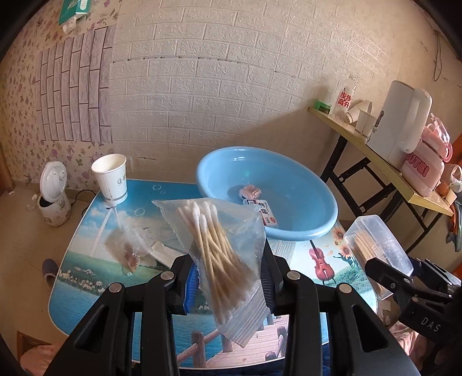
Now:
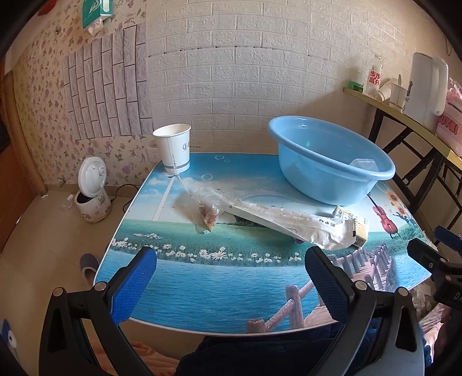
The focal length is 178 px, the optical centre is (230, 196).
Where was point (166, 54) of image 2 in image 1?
[129, 61]
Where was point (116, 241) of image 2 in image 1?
[62, 272]
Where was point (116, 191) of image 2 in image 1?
[76, 195]
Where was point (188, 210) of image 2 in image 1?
[117, 250]
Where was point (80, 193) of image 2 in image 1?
[41, 197]
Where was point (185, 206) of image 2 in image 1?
[115, 244]
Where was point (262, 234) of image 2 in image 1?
hidden
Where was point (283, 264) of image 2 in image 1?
[192, 312]
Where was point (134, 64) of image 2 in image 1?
[98, 69]
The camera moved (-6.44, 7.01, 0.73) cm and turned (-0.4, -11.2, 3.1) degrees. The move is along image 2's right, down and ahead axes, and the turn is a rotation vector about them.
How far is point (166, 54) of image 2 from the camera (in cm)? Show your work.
Match in image 1: (129, 61)
Lens distortion: too large to triangulate
Depth ≈ 53.4 cm
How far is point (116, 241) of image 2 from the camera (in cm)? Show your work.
Match in image 1: (62, 272)
Lens distortion: too large to triangulate
Depth ≈ 20.6 cm
